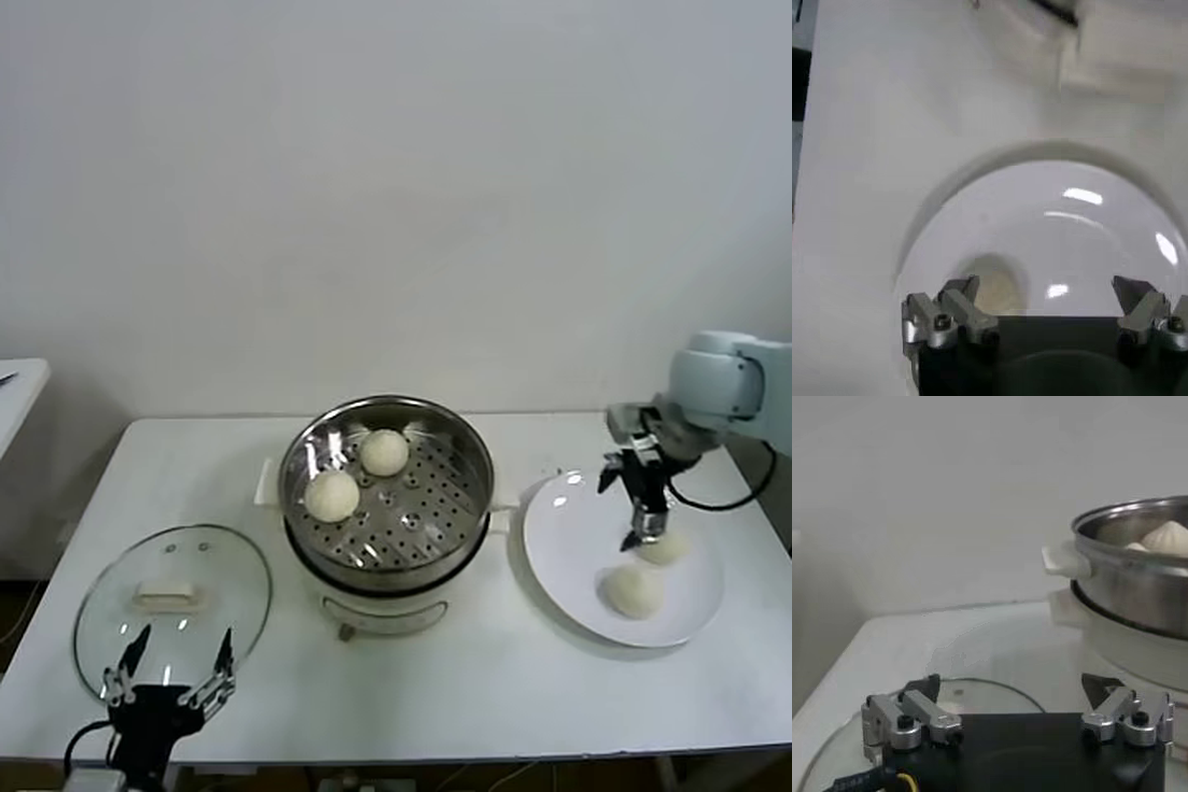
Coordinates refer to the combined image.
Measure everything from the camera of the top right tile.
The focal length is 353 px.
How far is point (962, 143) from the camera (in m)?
0.37
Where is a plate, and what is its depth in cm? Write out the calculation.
Location: (1048, 226)
Endpoints: (918, 238), (1182, 238)
Size in pixels = 1182 - 918 = 264 px
True size ≈ 27.2 cm
Distance = focal length * true size / size in pixels = 353 * 27.2 / 264 = 36.4 cm
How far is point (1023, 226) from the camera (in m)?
0.36
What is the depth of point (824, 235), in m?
0.35
